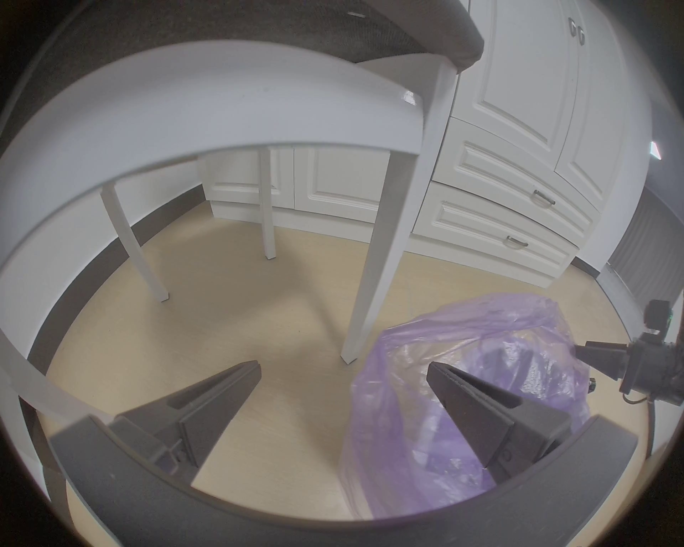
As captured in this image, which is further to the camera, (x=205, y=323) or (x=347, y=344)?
(x=205, y=323)

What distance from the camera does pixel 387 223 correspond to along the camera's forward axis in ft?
0.48

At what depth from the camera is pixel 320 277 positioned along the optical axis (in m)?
0.51

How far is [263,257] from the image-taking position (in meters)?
0.54

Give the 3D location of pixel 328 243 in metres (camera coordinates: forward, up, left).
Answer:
(0.627, 0.106, 0.044)

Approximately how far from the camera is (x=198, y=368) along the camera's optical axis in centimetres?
28.0

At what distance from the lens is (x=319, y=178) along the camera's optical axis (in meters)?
0.52

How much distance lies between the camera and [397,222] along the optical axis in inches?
5.52

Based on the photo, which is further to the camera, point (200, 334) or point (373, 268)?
point (200, 334)

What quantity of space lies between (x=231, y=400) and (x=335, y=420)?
27.8 cm

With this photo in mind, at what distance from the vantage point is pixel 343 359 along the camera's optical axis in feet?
1.12

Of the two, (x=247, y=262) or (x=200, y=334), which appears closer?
(x=200, y=334)

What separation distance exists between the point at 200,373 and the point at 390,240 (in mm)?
402

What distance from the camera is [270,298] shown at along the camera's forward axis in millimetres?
432

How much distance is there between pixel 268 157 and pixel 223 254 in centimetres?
34.1

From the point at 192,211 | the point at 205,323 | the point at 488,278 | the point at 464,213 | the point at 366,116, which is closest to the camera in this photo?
the point at 366,116

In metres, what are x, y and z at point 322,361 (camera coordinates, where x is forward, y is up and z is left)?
(0.337, -0.171, 0.037)

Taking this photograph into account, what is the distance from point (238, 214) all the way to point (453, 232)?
0.80 meters

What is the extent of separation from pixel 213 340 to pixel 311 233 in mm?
467

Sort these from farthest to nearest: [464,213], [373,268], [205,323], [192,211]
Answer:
1. [192,211]
2. [464,213]
3. [205,323]
4. [373,268]

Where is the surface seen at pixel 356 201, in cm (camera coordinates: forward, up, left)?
(55.1, 22.7, -4.7)

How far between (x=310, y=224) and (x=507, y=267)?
2.650 ft

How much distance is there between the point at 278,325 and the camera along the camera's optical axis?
382 mm
